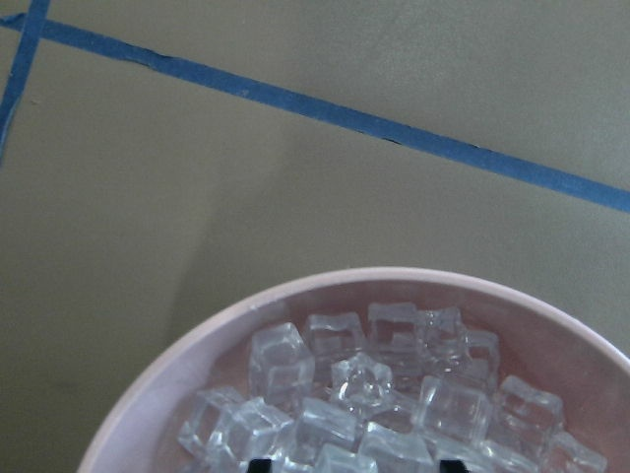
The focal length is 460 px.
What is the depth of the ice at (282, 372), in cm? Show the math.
True size ≈ 3.3 cm
Opposite edges: (282, 324), (282, 407)
Size in the image = 407 − 324 = 83 px
Distance = focal length × true size ÷ size in the image = 460 × 3.3 ÷ 83 = 18.3 cm
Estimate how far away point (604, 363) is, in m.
0.14
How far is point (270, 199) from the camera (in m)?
0.23
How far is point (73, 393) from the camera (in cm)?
23.3
